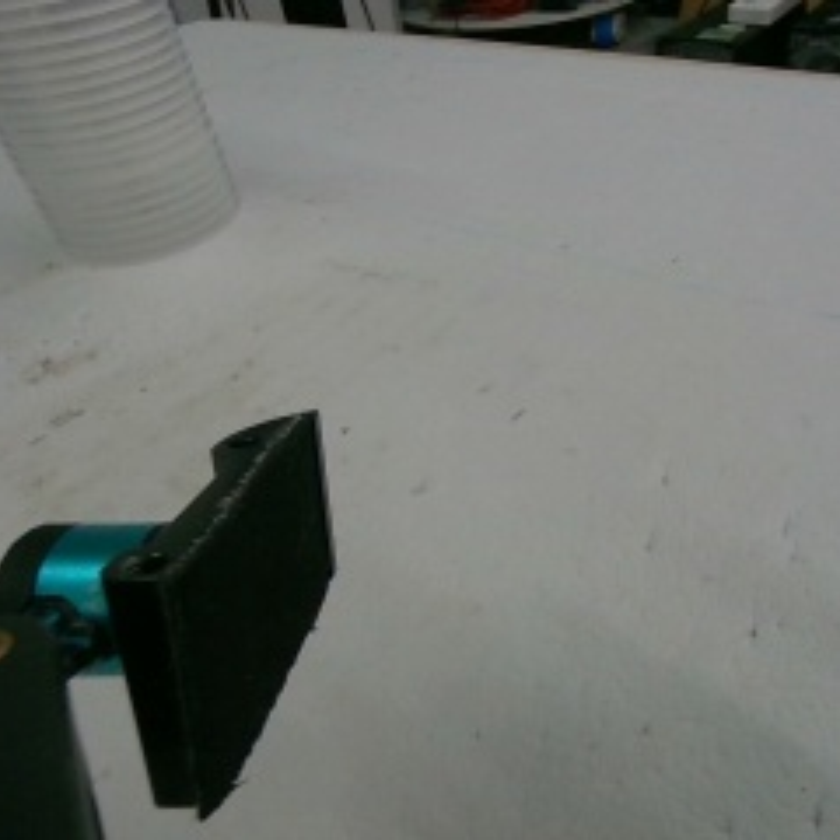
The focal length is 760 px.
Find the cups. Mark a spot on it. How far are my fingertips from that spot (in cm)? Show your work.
Where the fingertips would meet: at (594, 463), depth ~ 11.2 cm
Cups: at (99, 134), depth ~ 25.4 cm
Forward = object depth - fingertip depth = 25.4 - 11.2 = 14.2 cm
Right of the fingertips ~ -15.5 cm
Down from the fingertips ~ -10.2 cm
Straight-line distance = sqrt(forward**2 + right**2 + down**2) = sqrt(14.2**2 + (-15.5)**2 + (-10.2)**2) = 23.4 cm
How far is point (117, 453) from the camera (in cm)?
19.7
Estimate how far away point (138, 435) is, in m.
0.201
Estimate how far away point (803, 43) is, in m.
1.488
